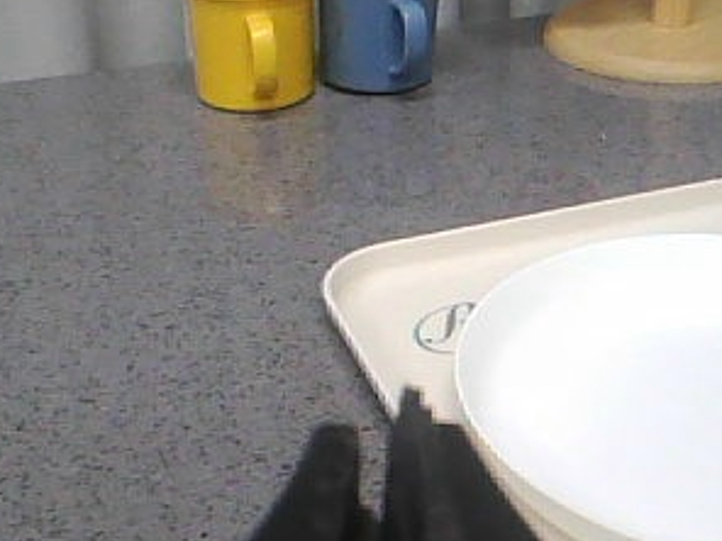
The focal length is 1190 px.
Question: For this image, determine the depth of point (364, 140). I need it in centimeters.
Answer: roughly 62.2 cm

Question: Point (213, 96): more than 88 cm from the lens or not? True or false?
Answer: false

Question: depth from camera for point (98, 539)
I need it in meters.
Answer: roughly 0.358 m

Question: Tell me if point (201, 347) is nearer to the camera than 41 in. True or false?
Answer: true

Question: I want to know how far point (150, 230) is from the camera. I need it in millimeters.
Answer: roughly 536 mm

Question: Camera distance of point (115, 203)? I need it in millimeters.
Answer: roughly 563 mm

